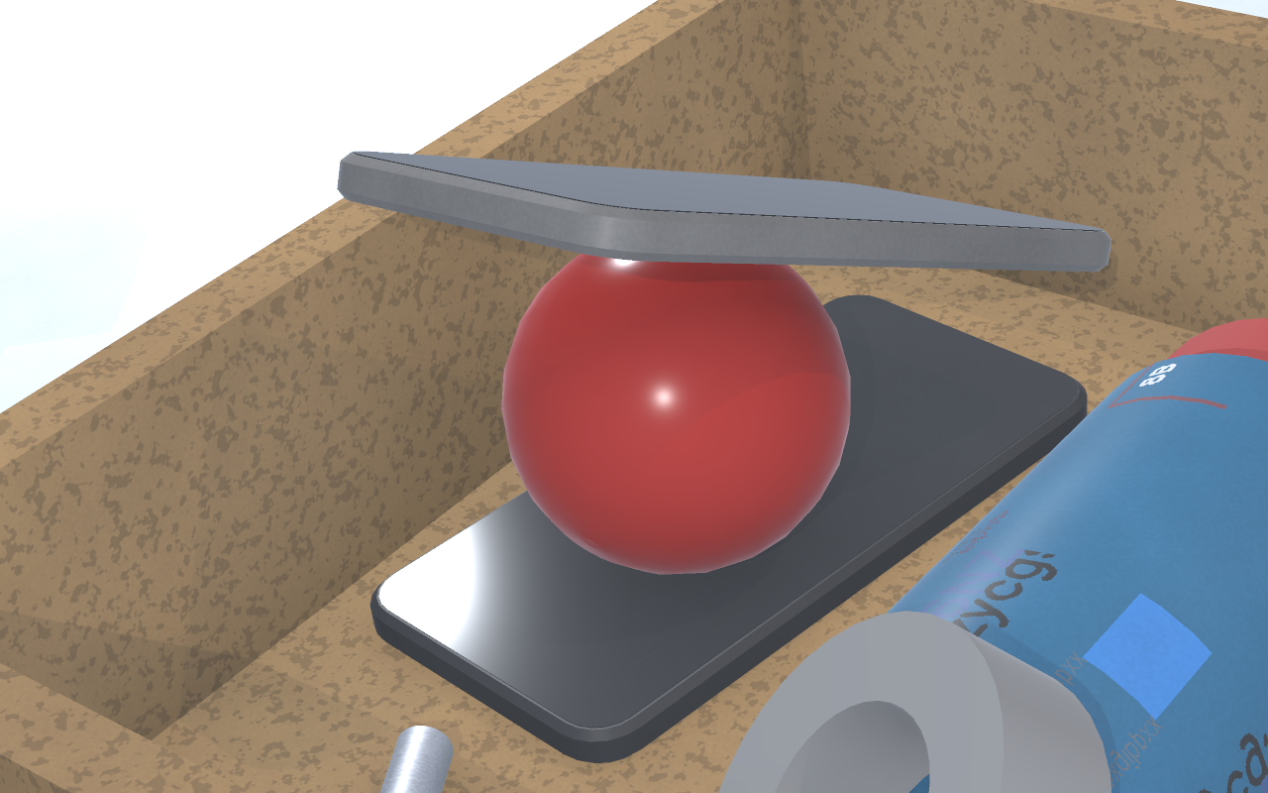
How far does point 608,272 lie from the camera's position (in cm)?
45.1

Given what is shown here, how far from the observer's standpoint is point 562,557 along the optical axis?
488 millimetres

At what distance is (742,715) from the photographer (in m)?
0.455

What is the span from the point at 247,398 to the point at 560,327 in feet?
0.203

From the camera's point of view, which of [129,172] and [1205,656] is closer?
[1205,656]

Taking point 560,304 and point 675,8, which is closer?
point 560,304

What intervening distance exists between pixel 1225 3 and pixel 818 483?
301 mm

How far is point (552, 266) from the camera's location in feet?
1.725

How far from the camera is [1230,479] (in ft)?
1.252

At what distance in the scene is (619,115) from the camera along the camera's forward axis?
20.87 inches

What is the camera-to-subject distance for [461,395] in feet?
1.683

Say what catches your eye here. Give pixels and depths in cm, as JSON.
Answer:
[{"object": "phone", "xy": [698, 633], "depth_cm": 46.4}]

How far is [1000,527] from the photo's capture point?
383 mm

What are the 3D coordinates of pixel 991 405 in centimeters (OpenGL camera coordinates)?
(7.5, -0.2, -51.8)

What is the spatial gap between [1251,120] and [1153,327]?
0.194 ft

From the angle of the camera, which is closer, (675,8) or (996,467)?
(996,467)

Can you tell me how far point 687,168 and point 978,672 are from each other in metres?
0.267

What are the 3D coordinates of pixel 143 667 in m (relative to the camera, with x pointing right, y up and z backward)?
(-0.092, -0.051, -0.459)
